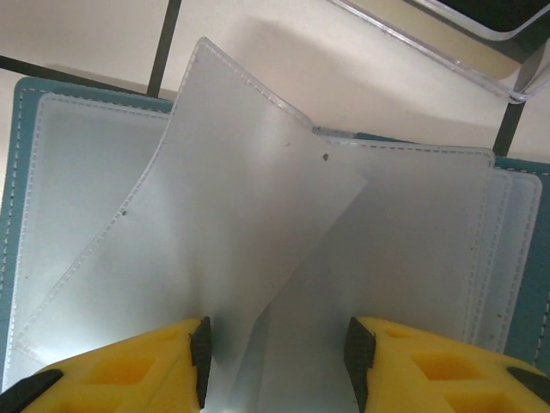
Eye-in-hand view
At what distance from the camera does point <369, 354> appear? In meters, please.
approximately 0.079 meters

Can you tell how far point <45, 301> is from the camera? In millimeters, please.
approximately 97 millimeters

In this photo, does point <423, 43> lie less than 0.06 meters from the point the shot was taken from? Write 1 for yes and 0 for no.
0

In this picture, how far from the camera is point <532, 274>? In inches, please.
approximately 3.2 inches

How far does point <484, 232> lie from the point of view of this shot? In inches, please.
approximately 3.1 inches

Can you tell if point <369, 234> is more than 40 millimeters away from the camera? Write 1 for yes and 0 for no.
1

